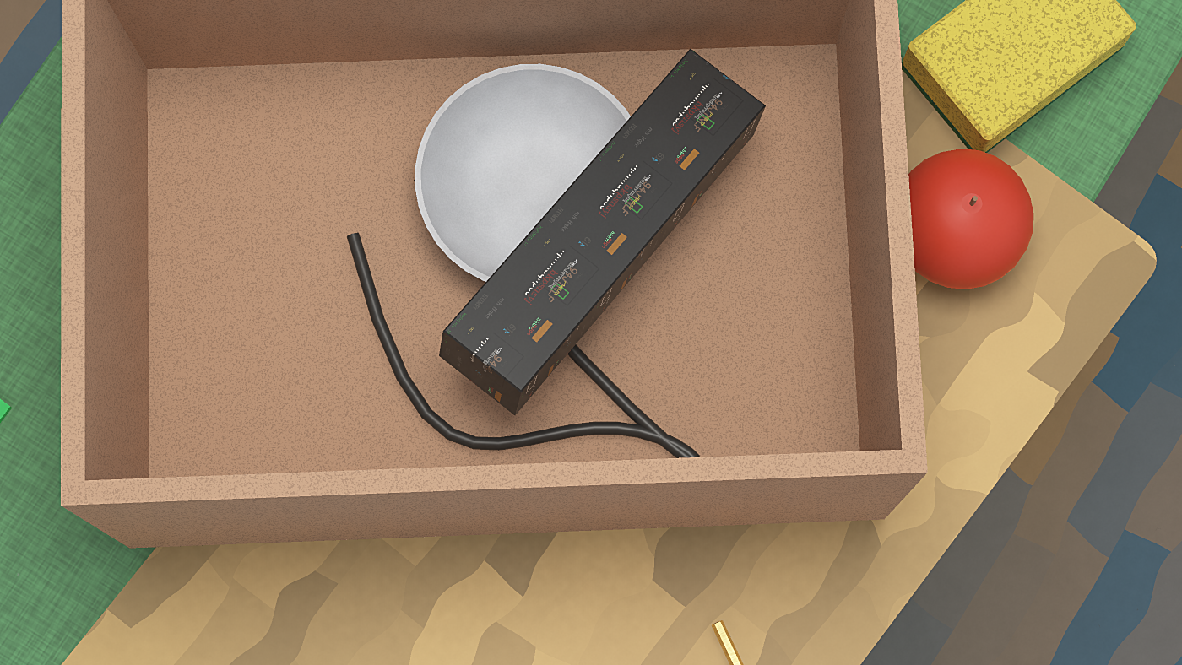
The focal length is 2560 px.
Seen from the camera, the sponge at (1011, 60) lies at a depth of 1.30 meters.
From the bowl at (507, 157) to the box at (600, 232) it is 0.11 meters.
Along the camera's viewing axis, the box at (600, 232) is 1.23 meters out.
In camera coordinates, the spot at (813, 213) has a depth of 1.32 meters.
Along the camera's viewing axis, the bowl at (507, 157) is 1.32 meters out.
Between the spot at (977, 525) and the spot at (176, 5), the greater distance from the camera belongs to the spot at (977, 525).
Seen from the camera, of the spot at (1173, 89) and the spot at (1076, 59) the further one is the spot at (1173, 89).
